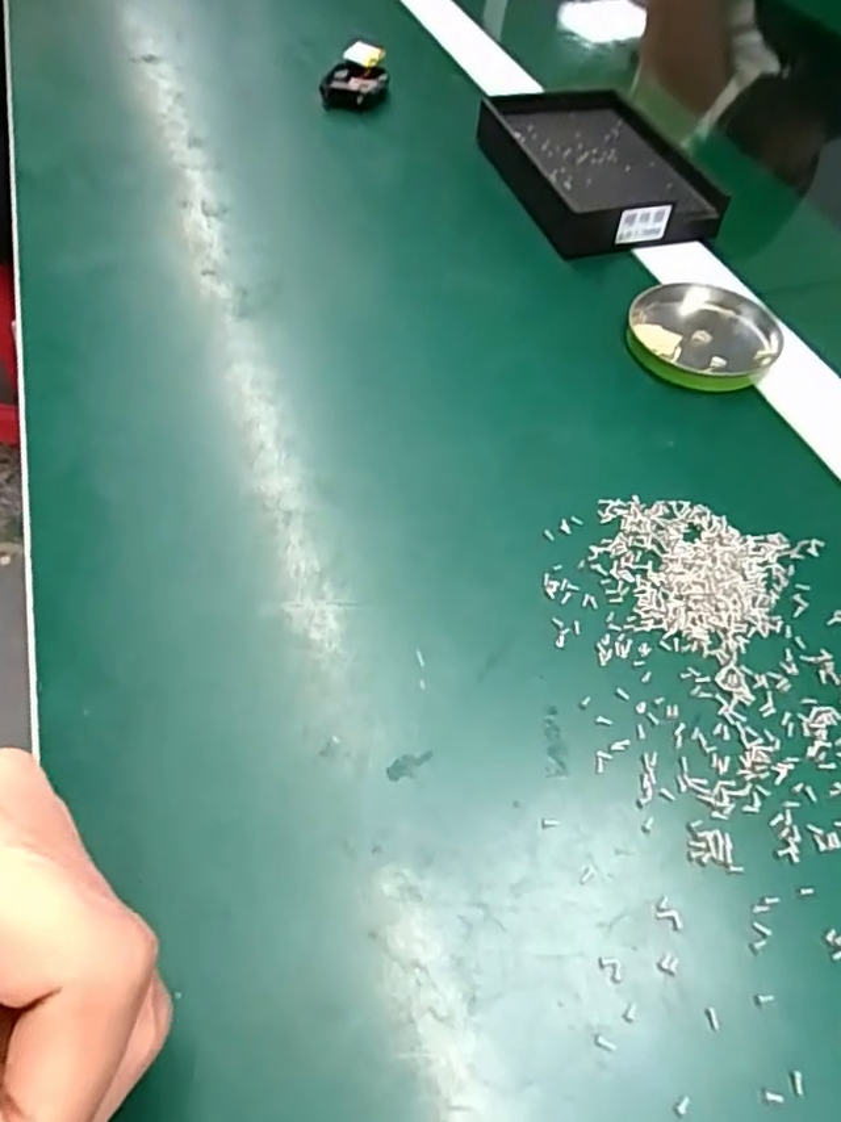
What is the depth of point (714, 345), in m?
0.330
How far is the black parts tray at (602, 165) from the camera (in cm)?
41.7
